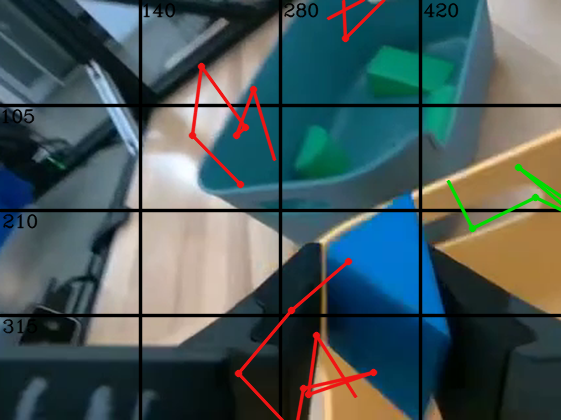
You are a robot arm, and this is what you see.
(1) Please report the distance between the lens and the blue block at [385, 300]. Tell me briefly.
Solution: Roughly 3.1 inches from the viewpoint.
